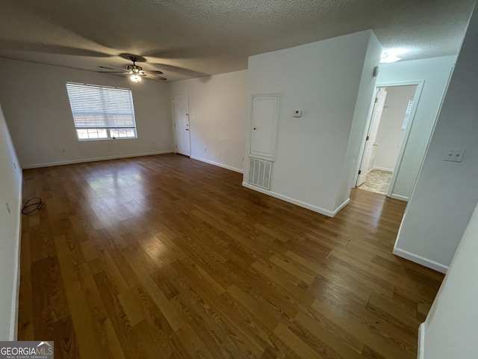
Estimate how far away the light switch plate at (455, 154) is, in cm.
166.8
